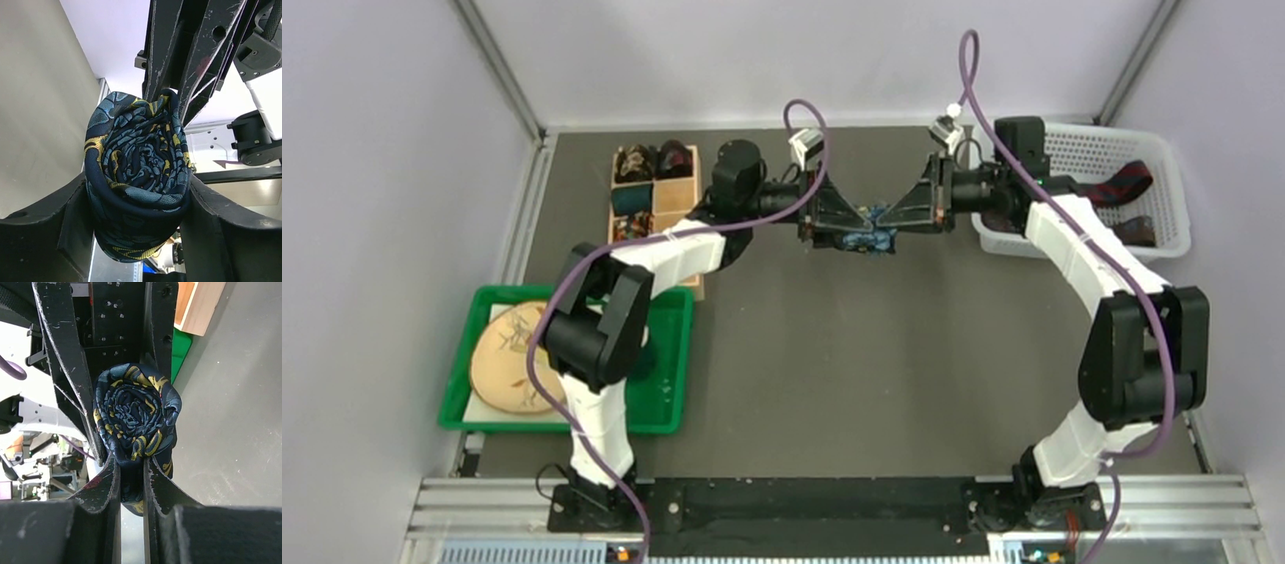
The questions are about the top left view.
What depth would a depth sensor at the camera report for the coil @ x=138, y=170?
The coil @ x=138, y=170 sits about 10.5cm away.
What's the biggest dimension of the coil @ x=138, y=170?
My estimate is 8.4cm.
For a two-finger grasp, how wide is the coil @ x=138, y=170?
I'd say 4.4cm.
